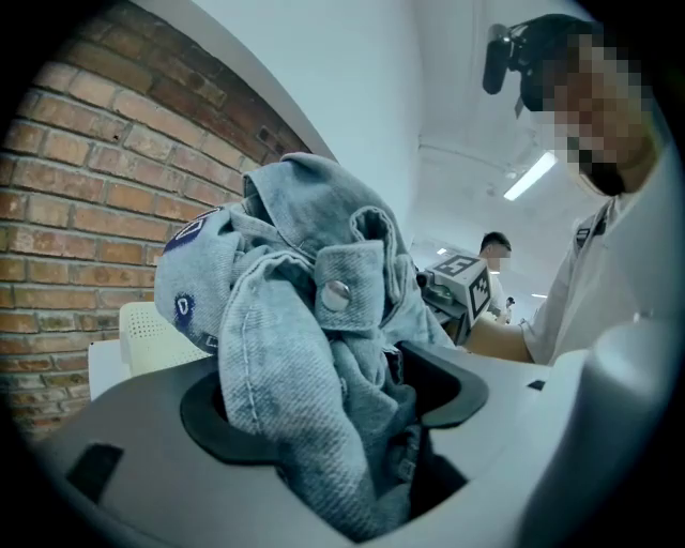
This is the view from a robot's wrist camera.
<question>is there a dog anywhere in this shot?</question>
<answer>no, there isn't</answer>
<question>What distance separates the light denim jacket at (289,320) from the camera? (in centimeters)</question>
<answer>7.1</answer>
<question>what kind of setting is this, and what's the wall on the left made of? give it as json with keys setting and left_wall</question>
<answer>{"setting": "indoors", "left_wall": "brick"}</answer>
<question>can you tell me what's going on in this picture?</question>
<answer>a gripper's-eye view shows a bunched-up piece of light blue denim held between dark jaws, with a brick wall on the left and people in the background.</answer>
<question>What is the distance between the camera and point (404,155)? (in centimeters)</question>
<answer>121.9</answer>
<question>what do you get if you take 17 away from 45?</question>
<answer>45 minus 17 is 28.</answer>
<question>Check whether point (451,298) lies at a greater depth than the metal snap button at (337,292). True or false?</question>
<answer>True</answer>
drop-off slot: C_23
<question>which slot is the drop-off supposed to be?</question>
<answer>C_23</answer>
